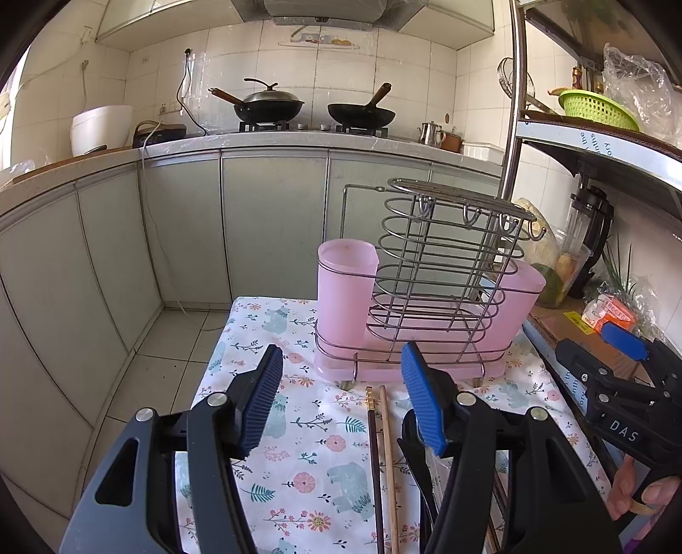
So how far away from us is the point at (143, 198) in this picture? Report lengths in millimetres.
800
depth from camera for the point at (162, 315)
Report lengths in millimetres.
1046
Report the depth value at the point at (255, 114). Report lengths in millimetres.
913
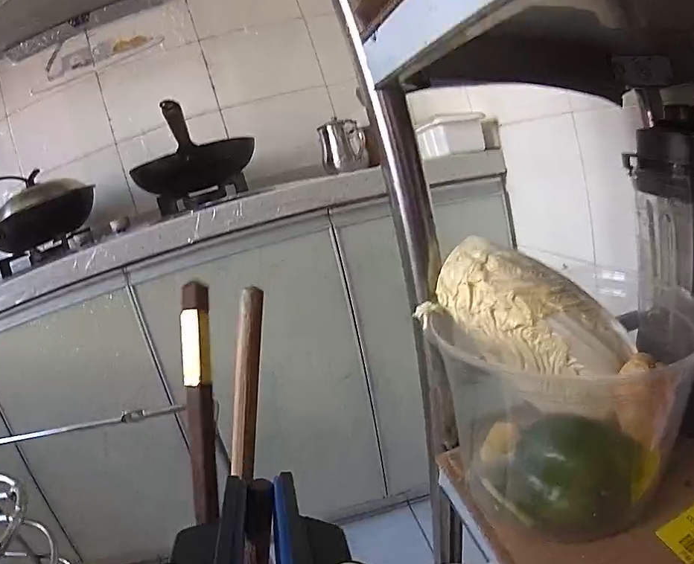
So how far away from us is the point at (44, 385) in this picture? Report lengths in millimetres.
769
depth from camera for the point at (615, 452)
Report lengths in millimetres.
276
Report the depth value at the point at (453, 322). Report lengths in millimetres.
364
